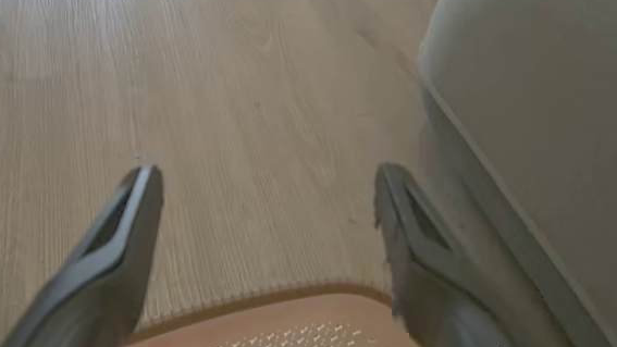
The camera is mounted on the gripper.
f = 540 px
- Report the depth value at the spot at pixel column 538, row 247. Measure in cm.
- 47.2 cm.
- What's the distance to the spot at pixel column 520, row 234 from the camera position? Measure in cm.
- 49.2 cm.
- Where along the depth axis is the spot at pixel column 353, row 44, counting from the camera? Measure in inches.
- 30.2 in.
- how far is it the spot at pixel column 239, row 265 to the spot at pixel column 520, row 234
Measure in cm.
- 26.0 cm.
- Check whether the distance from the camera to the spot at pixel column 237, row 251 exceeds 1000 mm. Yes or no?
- No.
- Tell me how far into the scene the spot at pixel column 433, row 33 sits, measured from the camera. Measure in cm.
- 54.8 cm.
